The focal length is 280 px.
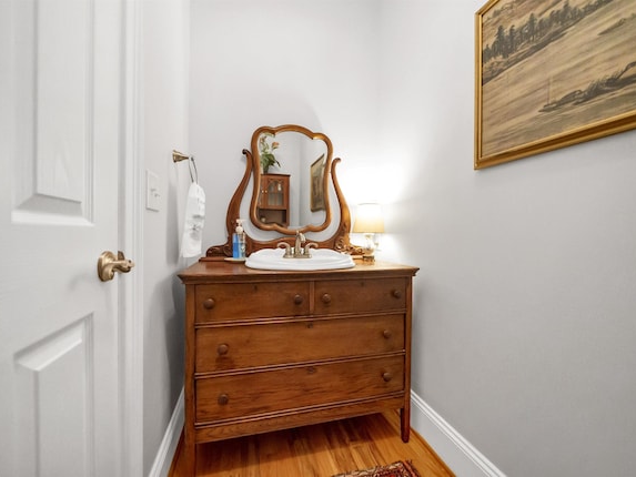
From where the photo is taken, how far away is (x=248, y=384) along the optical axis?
46.1 inches

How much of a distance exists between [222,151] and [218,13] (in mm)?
842

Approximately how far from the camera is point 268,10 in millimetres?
1780

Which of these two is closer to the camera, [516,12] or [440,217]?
[516,12]

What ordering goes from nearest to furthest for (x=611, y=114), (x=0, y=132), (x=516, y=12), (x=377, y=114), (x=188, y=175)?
(x=0, y=132)
(x=611, y=114)
(x=516, y=12)
(x=188, y=175)
(x=377, y=114)

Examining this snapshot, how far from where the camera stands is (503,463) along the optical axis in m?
1.03

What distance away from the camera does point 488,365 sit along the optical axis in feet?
3.63

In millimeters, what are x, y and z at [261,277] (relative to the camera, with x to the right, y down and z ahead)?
(-243, 168, 1172)

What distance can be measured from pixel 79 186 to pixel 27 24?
26 centimetres

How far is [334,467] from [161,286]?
109 cm

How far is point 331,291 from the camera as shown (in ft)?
4.20

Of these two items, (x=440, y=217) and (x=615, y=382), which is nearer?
(x=615, y=382)

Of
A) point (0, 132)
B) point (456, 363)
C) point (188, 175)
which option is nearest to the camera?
point (0, 132)

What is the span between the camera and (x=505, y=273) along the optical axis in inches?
41.2

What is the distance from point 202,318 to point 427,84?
62.8 inches

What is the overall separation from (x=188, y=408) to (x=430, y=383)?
1.15 metres

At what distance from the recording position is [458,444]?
1.21 metres

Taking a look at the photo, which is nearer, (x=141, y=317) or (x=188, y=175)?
(x=141, y=317)

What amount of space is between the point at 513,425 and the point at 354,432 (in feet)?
2.51

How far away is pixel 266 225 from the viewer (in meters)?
1.77

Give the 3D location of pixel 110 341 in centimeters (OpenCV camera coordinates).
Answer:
(-52, 26, 68)

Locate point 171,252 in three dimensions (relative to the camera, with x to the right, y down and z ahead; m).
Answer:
(-0.70, 0.07, 1.30)

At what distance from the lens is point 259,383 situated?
1186 mm
